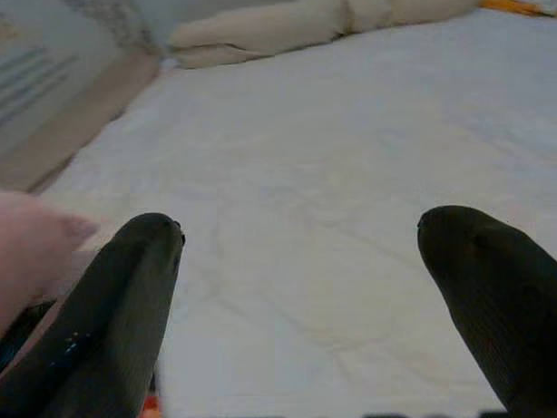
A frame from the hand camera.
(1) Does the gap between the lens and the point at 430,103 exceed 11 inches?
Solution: Yep
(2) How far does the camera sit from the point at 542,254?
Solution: 7.1 centimetres
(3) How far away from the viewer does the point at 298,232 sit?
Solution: 38.6 centimetres
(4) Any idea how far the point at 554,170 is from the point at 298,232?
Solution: 28.4 centimetres
